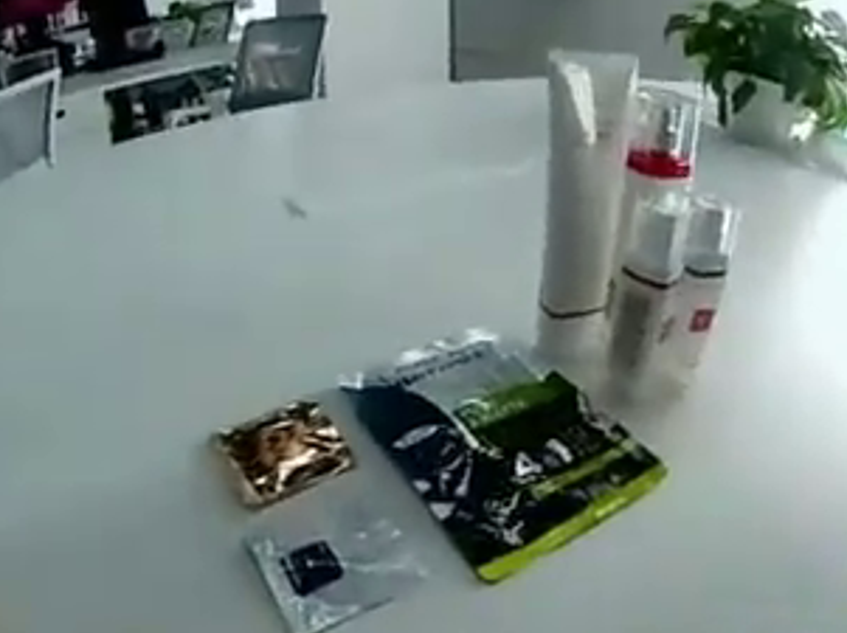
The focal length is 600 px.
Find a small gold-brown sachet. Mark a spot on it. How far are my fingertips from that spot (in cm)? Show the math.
Where the fingertips would meet: at (390, 628), depth ≈ 12.4 cm
Small gold-brown sachet: at (288, 451), depth ≈ 30.5 cm
Ahead = object depth - fingertip depth = 30.5 - 12.4 = 18.1 cm
Right of the fingertips ≈ -5.7 cm
Down from the fingertips ≈ -2.4 cm
Distance = √(ahead² + right² + down²) = √(18.1² + (-5.7)² + (-2.4)²) = 19.1 cm
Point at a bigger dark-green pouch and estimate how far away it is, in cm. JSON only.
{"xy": [507, 451], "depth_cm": 29.6}
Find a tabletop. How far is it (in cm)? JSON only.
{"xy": [52, 400], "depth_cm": 34.9}
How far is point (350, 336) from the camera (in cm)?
38.8
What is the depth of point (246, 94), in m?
2.053
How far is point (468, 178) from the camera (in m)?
0.631
